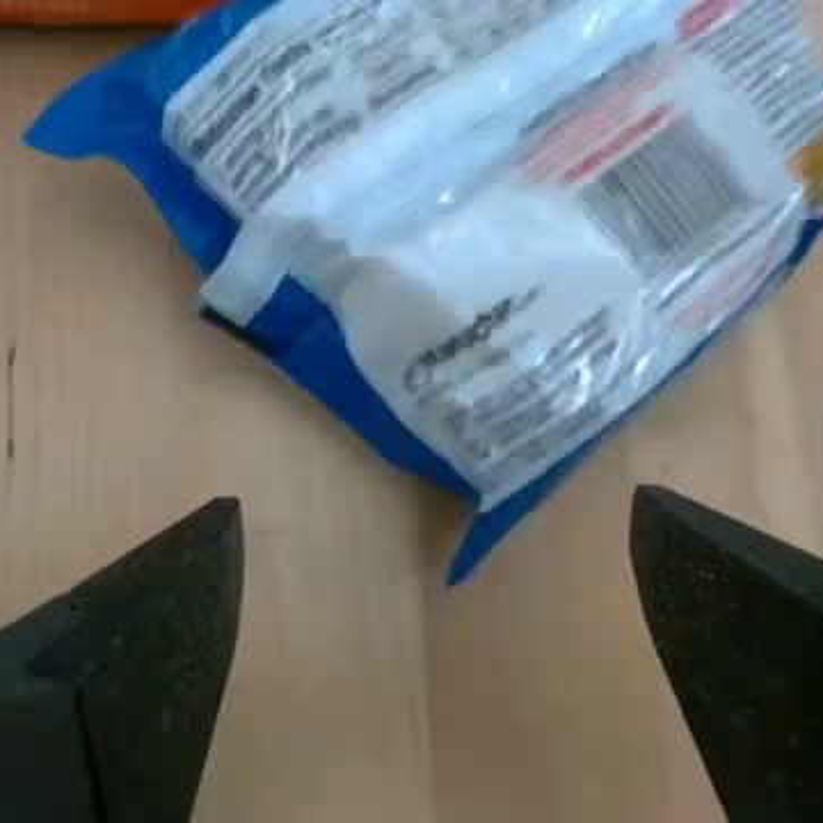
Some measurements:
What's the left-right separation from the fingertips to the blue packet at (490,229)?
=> right by 1.1 centimeters
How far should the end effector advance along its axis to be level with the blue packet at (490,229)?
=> 3.0 centimeters
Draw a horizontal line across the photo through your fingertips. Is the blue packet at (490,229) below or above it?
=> above
